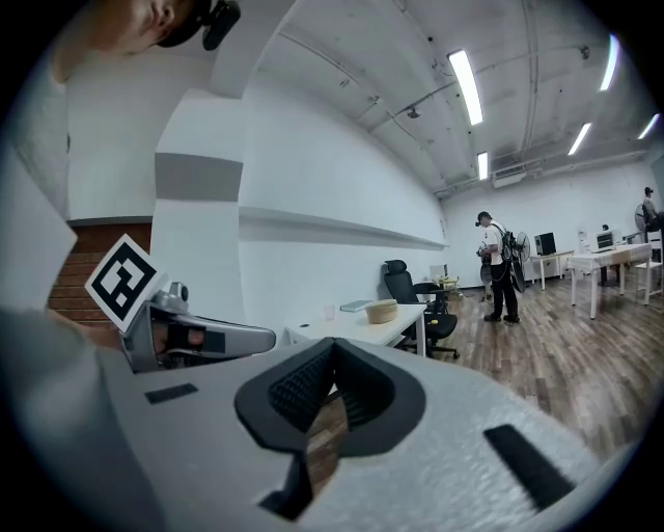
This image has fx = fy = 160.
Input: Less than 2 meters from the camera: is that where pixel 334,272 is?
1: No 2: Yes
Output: 2
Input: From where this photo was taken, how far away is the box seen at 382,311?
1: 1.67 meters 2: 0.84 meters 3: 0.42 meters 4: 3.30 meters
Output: 2
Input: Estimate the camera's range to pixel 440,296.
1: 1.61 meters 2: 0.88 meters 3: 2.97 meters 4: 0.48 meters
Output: 1
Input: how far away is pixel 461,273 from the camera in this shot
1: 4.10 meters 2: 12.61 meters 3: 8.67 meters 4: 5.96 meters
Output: 1
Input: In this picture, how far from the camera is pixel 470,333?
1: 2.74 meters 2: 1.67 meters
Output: 2
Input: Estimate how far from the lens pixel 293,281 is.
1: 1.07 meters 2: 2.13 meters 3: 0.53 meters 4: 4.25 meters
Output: 1
